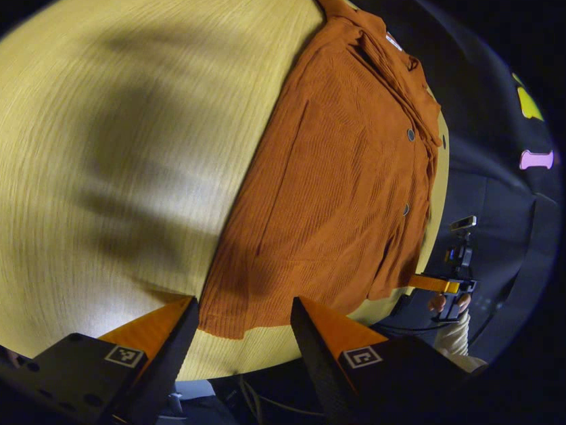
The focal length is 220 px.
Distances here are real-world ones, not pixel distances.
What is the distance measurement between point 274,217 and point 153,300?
0.329 ft

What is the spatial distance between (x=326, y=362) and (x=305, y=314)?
4.5 centimetres

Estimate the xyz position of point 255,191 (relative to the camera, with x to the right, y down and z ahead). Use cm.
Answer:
(-1.7, -1.5, 13.0)

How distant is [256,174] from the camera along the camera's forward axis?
12.8cm

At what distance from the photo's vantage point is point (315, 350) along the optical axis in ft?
0.264

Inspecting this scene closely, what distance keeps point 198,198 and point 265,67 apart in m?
0.107

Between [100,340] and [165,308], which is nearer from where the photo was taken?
[100,340]

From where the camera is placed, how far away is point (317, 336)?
0.086m

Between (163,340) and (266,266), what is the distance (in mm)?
90

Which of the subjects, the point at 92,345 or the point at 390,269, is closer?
the point at 92,345

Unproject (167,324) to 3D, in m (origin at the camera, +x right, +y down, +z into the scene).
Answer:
(-0.054, 0.063, 0.081)

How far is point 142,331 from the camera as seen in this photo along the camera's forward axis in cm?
7.0

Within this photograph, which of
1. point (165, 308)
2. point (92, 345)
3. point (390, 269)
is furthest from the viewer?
point (390, 269)

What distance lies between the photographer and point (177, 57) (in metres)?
0.078

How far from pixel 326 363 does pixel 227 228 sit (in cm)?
9.9

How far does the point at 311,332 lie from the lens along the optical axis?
91mm

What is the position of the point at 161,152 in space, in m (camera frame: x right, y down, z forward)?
(-0.060, -0.035, 0.093)

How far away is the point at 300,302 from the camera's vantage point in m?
0.124

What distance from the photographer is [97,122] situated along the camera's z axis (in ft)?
0.217

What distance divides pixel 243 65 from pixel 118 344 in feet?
0.591

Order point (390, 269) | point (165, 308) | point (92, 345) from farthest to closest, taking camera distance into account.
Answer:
point (390, 269), point (165, 308), point (92, 345)

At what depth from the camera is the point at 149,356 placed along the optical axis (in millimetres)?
53
